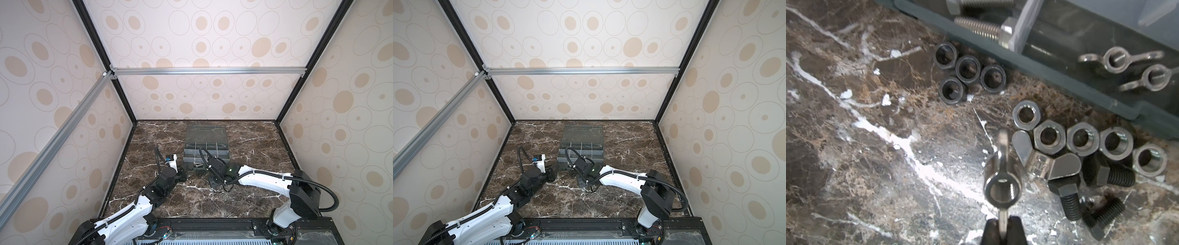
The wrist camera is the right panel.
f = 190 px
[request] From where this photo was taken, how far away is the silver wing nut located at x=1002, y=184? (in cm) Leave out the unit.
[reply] 9.1
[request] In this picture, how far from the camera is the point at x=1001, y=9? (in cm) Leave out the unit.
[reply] 15.1
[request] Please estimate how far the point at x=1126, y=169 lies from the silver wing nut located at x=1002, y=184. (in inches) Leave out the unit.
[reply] 4.3
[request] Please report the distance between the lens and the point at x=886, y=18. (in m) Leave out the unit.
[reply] 0.179
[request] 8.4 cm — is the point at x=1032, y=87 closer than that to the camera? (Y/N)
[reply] N
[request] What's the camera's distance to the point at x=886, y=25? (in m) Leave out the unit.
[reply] 0.180
